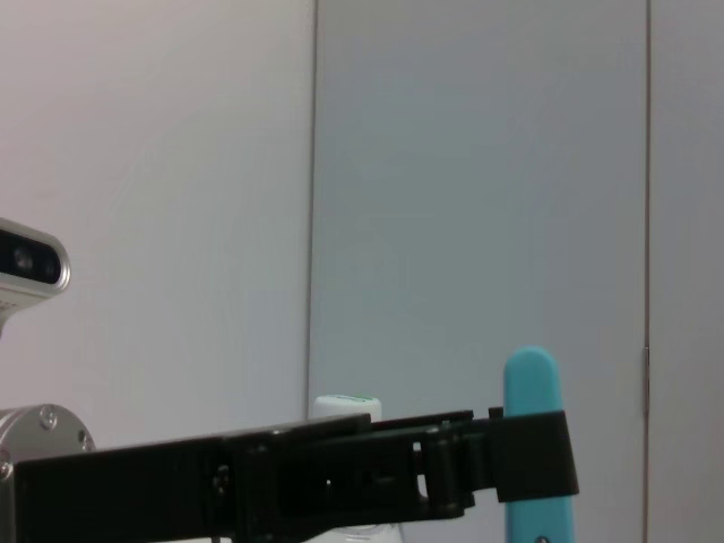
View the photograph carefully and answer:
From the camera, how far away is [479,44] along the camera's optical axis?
632 millimetres

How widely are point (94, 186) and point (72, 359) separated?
0.556 ft

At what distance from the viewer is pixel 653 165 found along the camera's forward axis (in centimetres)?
50.1

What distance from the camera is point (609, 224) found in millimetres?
523

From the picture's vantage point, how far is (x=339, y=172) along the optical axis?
777 mm

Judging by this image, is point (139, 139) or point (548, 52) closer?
point (548, 52)

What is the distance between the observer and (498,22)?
61.6cm

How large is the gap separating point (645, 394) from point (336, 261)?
14.79 inches

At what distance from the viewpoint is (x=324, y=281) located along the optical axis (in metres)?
0.783

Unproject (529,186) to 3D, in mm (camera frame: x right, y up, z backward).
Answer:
(135, 74, -579)

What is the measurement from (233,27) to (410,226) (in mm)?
317

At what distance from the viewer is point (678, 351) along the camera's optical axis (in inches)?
18.80

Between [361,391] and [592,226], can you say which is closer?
[592,226]

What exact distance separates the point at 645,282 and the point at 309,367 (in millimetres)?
410

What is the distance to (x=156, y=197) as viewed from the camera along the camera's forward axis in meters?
0.712

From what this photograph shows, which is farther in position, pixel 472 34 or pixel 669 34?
pixel 472 34

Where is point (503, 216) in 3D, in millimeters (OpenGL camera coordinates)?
(117, 50, -596)

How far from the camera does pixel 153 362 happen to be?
69.8 centimetres

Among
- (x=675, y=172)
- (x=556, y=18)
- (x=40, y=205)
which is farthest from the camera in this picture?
(x=40, y=205)

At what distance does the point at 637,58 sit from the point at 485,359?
0.268m

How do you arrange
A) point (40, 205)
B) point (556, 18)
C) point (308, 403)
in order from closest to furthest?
point (556, 18), point (40, 205), point (308, 403)

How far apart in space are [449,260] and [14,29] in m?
0.466

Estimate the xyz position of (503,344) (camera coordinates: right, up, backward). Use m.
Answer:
(0.115, -0.060, -0.585)
